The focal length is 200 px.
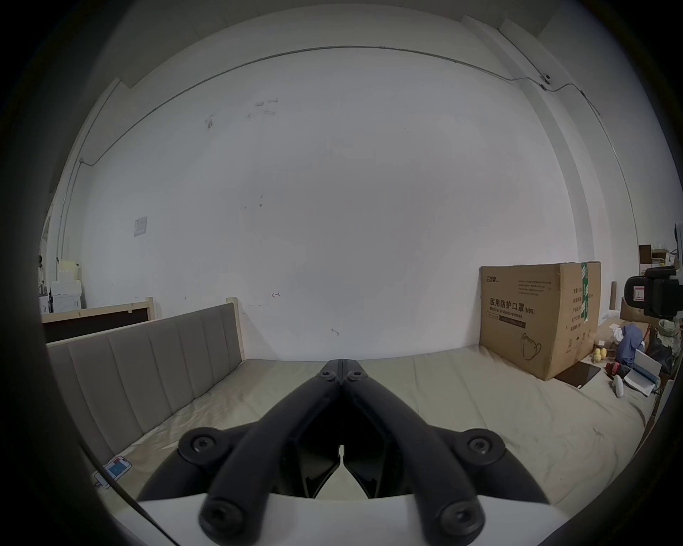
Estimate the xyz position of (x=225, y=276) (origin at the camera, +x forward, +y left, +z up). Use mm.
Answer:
(1106, 713, -14)

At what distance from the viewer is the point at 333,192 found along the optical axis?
3.569 ft

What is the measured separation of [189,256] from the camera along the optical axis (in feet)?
3.649

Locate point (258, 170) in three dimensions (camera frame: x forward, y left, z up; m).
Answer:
(1.103, 0.531, 0.652)

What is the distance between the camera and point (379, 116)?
42.58 inches

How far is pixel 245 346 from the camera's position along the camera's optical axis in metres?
1.100

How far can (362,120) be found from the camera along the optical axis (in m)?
1.085

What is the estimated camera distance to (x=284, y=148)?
3.601ft

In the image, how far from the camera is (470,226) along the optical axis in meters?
1.063

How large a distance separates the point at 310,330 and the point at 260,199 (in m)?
0.831

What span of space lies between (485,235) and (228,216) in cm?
162.8

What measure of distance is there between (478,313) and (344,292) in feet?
2.793

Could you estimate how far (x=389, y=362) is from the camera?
3.268ft

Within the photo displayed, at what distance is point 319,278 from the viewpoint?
1089mm

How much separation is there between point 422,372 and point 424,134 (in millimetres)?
1434

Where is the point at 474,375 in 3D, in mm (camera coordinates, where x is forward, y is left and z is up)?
(696, -585, -452)

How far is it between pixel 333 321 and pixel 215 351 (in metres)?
0.639

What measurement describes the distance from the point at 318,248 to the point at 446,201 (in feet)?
2.678
